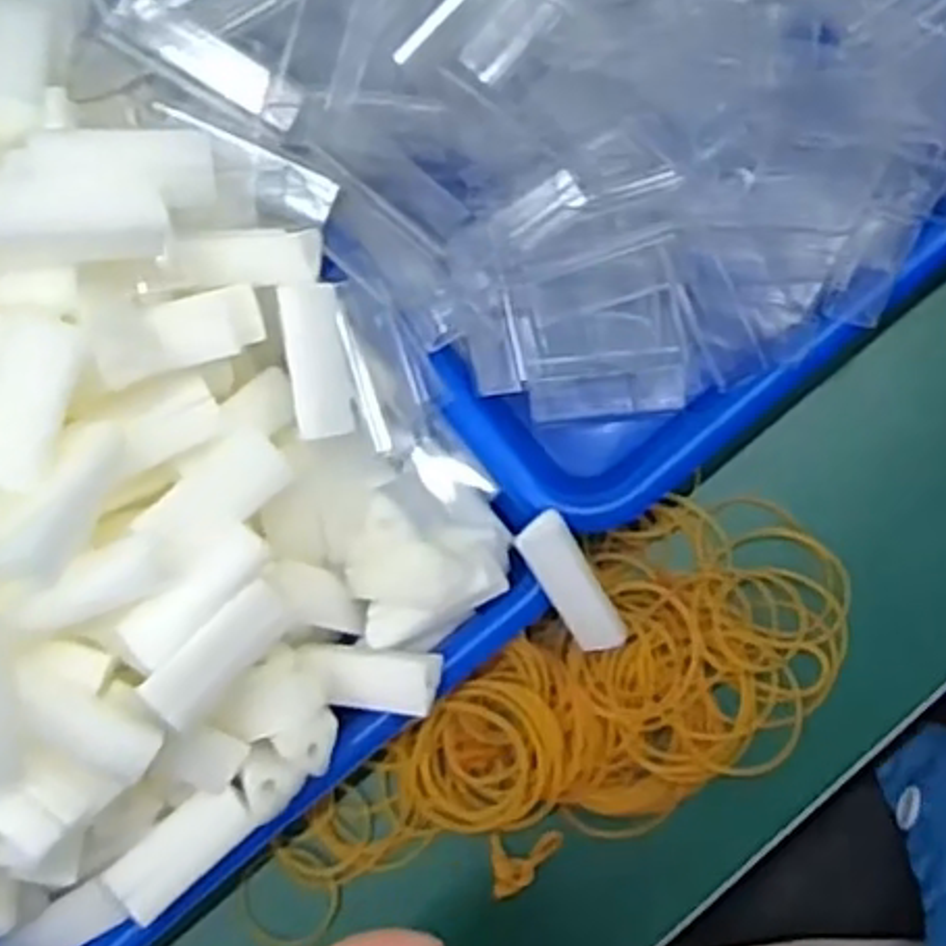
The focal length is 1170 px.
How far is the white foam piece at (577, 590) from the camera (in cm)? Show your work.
Edges: (532, 520), (614, 649)
Real size ≈ 4.9 cm
Size in the image = √((614 − 532)² + (649 − 520)²) = 153 px
Distance = focal length × real size ÷ size in the image = 1170 × 4.9 ÷ 153 = 37.5 cm
